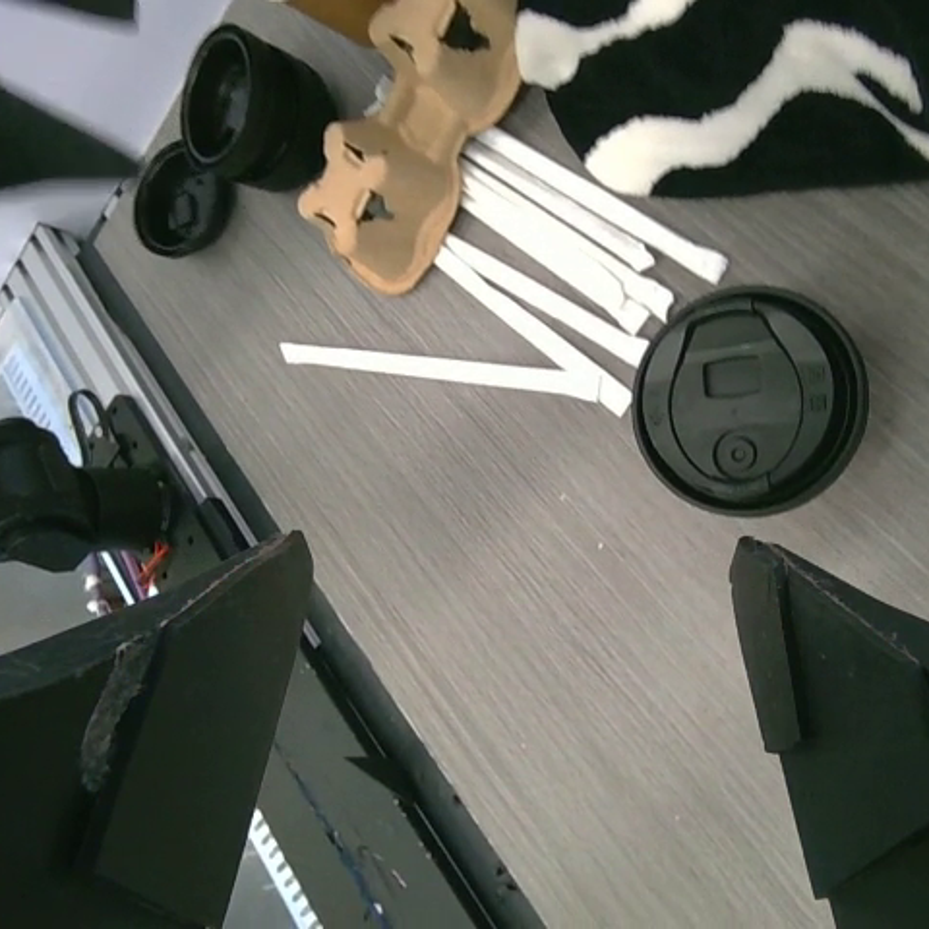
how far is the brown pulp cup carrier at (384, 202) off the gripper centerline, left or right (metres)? 0.088 to the left
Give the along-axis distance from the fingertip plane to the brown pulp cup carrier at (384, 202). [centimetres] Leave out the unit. 32.1
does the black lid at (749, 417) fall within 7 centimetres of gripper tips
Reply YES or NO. NO
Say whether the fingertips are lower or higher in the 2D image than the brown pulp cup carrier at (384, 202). lower
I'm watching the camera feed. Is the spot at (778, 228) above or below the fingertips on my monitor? above
